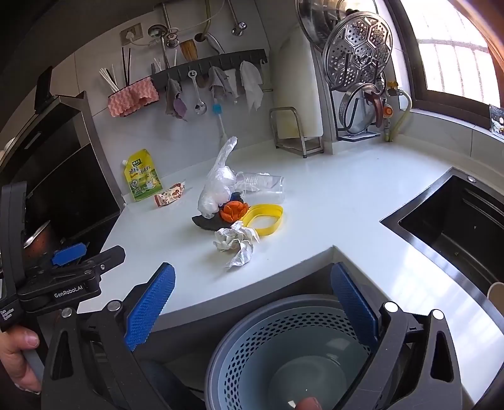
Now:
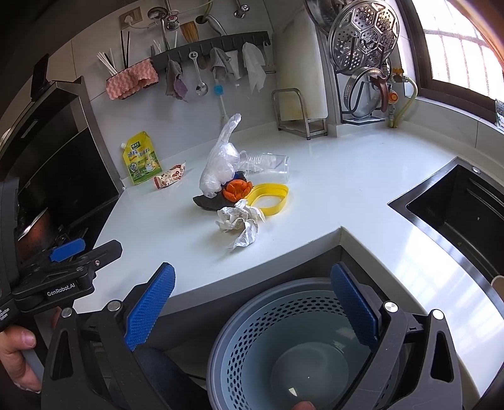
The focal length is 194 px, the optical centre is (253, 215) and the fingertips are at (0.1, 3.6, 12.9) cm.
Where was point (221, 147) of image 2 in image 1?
[218, 170]
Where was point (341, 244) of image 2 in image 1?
[334, 262]
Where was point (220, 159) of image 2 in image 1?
[217, 182]
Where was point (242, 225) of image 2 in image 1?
[238, 245]
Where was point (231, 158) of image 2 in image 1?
[227, 181]
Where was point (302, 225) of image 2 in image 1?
[296, 245]
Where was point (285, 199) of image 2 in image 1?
[280, 219]
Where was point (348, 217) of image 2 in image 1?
[341, 236]
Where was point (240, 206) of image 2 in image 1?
[236, 227]
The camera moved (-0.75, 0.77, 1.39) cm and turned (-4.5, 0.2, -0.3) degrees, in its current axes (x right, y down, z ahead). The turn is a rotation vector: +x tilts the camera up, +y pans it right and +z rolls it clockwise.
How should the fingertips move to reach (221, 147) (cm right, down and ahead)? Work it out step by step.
Same point in image 1: (218, 170)
Lens distortion: small
With the camera's turn undone = (218, 170) rotated by (4.5, -0.2, 0.3) degrees = (217, 153)
Parallax in y = 153 - 147 = 6 px, too small to triangulate
Estimated depth ≈ 27.8 cm
Right of the camera ≈ -4.7 cm
Down from the camera ≈ -10.2 cm
Offset = (right, down, depth) - fingertips = (-4.7, -10.2, 27.8) - (0.1, 3.6, 12.9) = (-4.8, -13.8, 14.9) cm
If I closed now, would that point be between the fingertips? no
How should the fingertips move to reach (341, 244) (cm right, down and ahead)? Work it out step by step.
Same point in image 1: (334, 262)
Lens distortion: small
With the camera's turn undone = (334, 262) rotated by (4.5, -0.2, 0.3) degrees = (332, 246)
Parallax in x = 332 - 341 = -9 px, too small to triangulate
Estimated depth ≈ 26.0 cm
Right of the camera ≈ 12.8 cm
Down from the camera ≈ 4.2 cm
Offset = (right, down, depth) - fingertips = (12.8, 4.2, 26.0) - (0.1, 3.6, 12.9) = (12.7, 0.6, 13.1) cm
If I closed now, would that point be between the fingertips? no
